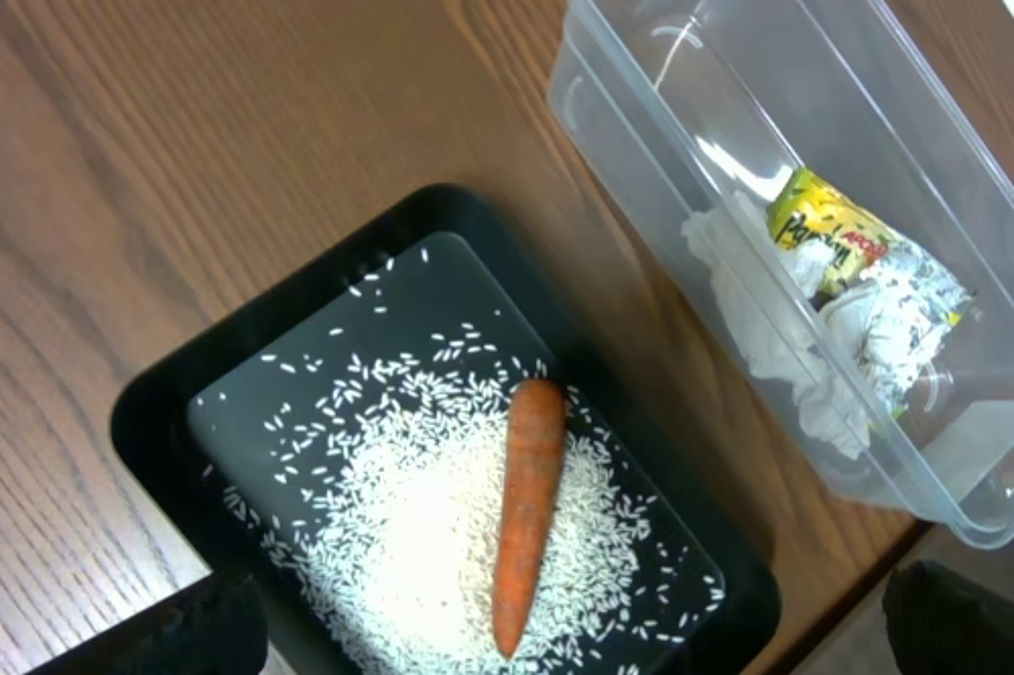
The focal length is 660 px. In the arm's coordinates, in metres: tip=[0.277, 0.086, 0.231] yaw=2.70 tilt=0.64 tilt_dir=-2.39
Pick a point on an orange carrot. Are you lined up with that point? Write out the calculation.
Orange carrot: at (527, 509)
Where the gripper would land, going straight down: (439, 497)
Offset right in the image ≈ 0.038 m
Offset up in the image ≈ -0.004 m
Image right, in the arm's axes = (cos(yaw), sin(yaw)) = (cos(2.70), sin(2.70)) = (-0.904, 0.427)
Image up, in the arm's axes = (-sin(yaw), cos(yaw)) = (-0.427, -0.904)
Move = offset right × image right + offset up × image up = 0.038 × (-0.904, 0.427) + (-0.004) × (-0.427, -0.904) = (-0.033, 0.020) m
New position = tip + move = (0.277, 0.086) + (-0.033, 0.020) = (0.244, 0.106) m
Distance to move = √((-0.033)² + 0.020²) = 0.039 m
Lined up (within 0.02 m)? 0.039 ≥ 0.02, so no
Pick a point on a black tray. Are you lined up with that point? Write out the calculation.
Black tray: at (181, 415)
Where the gripper would land, going straight down: (439, 497)
Offset right in the image ≈ -0.118 m
Offset up in the image ≈ 0.037 m
Image right, in the arm's axes = (cos(yaw), sin(yaw)) = (cos(2.70), sin(2.70)) = (-0.904, 0.427)
Image up, in the arm's axes = (-sin(yaw), cos(yaw)) = (-0.427, -0.904)
Move = offset right × image right + offset up × image up = -0.118 × (-0.904, 0.427) + 0.037 × (-0.427, -0.904) = (0.091, -0.084) m
New position = tip + move = (0.277, 0.086) + (0.091, -0.084) = (0.368, 0.002) m
Distance to move = √(0.091² + (-0.084)²) = 0.124 m
Lined up (within 0.02 m)? 0.124 ≥ 0.02, so no
